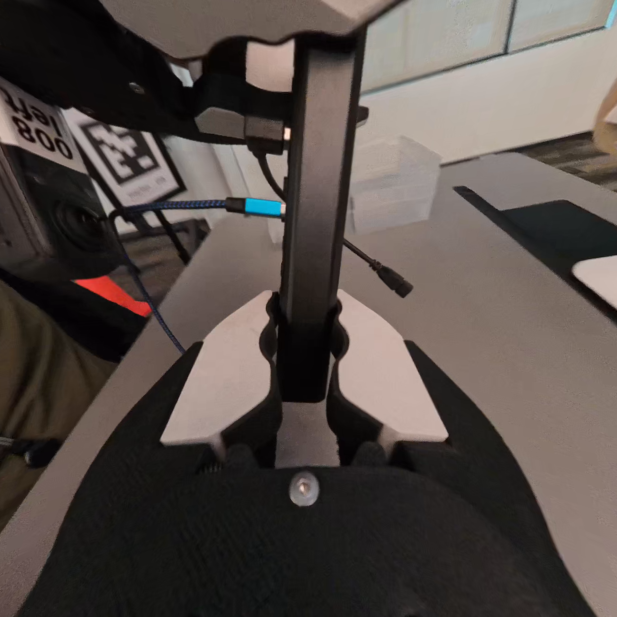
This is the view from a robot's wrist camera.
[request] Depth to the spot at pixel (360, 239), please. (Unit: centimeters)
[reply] Approx. 47.0 cm.
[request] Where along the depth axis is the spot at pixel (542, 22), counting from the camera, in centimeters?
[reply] Approx. 199.3 cm.
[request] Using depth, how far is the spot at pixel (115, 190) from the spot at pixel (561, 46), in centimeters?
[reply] Approx. 332.5 cm.
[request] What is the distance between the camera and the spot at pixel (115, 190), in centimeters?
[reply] Approx. 73.6 cm.
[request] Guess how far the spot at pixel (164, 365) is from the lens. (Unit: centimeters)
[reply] Approx. 34.6 cm.
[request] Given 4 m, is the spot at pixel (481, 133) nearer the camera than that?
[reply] Yes.
